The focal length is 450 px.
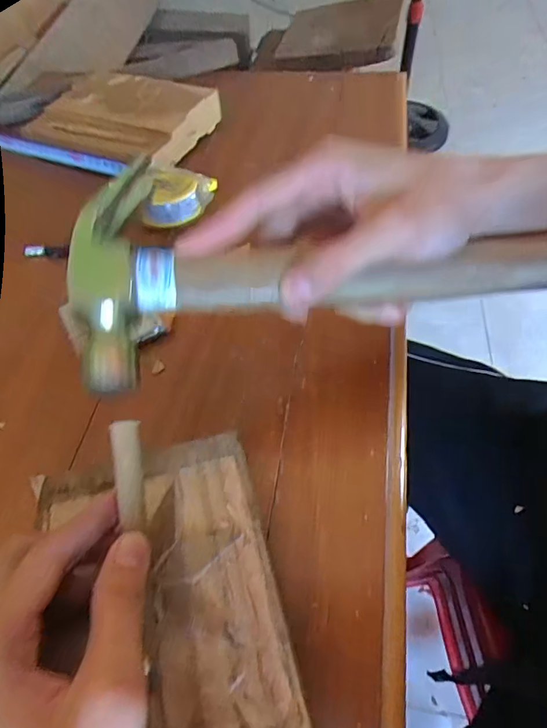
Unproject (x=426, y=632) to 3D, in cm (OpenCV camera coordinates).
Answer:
(27.4, 48.3, 81.4)

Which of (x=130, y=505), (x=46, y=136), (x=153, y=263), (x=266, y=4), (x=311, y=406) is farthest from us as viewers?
(x=266, y=4)

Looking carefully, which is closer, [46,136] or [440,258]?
[440,258]

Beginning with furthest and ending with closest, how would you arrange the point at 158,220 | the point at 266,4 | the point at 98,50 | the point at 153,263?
the point at 266,4 → the point at 98,50 → the point at 158,220 → the point at 153,263

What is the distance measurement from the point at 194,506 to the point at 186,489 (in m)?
0.010

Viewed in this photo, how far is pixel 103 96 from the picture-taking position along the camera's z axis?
1.570ft

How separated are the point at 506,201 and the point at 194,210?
0.257 meters

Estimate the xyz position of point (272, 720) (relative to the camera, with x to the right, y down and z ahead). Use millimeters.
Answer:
(0, 143, 181)

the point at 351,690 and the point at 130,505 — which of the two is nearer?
the point at 130,505

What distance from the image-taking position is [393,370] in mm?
267

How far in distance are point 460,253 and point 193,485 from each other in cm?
18.3

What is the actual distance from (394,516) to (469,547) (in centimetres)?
23.1

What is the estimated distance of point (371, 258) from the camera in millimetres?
214

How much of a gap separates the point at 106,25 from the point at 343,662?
134.8 cm

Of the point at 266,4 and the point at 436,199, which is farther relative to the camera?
the point at 266,4

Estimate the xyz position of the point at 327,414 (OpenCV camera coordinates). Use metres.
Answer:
(0.035, 0.033, 0.299)

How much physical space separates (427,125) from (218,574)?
1864 millimetres

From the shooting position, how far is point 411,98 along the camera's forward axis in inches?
62.49

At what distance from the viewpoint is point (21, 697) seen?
13.8 centimetres

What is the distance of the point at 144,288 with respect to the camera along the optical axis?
0.219 m

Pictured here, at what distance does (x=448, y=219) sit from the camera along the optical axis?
21.8 centimetres

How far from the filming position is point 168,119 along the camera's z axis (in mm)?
451

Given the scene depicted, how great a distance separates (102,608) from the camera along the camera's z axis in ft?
0.542
